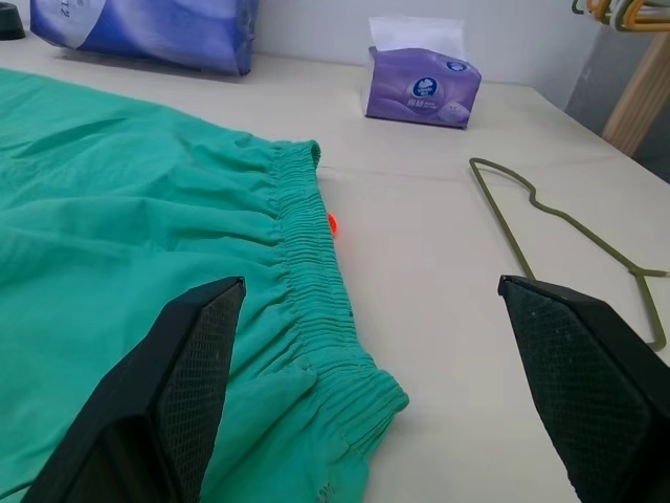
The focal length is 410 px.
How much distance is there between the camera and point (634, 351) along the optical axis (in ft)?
0.212

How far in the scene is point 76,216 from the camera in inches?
8.07

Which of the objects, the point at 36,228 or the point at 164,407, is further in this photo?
the point at 36,228

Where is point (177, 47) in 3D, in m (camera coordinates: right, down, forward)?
(-0.186, -0.248, 0.498)

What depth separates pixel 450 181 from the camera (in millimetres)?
356

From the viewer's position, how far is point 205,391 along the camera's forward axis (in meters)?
0.076

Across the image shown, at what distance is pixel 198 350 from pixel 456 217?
260 mm

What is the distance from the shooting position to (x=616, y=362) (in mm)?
64

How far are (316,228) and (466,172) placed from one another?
0.208 metres

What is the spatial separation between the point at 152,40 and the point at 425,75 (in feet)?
1.080

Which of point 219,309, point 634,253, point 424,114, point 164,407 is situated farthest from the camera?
point 424,114

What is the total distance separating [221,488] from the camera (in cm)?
12.4

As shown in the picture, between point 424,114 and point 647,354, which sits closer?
point 647,354

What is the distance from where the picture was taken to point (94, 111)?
34.4 cm

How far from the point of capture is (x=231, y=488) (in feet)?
0.411

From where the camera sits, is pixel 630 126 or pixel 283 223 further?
pixel 630 126

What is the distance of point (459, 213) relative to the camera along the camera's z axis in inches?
12.18

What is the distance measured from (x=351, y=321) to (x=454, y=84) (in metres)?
0.378

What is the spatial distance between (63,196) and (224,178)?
92 millimetres

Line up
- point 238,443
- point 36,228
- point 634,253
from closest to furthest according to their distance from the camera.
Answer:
1. point 238,443
2. point 36,228
3. point 634,253

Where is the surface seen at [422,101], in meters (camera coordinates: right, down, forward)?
(0.106, -0.172, 0.471)

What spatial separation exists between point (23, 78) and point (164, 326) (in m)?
0.445

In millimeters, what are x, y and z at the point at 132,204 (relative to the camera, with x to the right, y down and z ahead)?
(-105, -25, 220)
